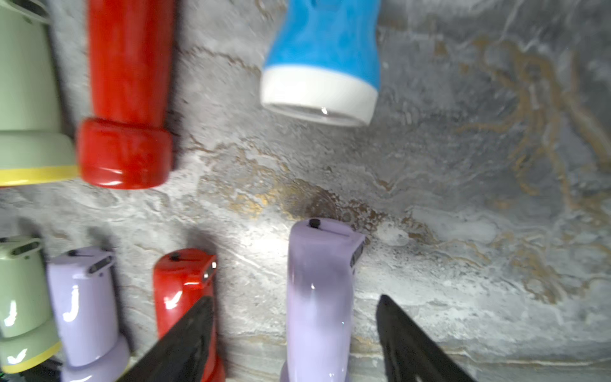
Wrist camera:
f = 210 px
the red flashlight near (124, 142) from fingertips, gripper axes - Left 0.099 metres / up 0.055 metres / forward 0.056 metres.
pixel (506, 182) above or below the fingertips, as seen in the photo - Above.
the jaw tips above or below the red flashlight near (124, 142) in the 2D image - Below.
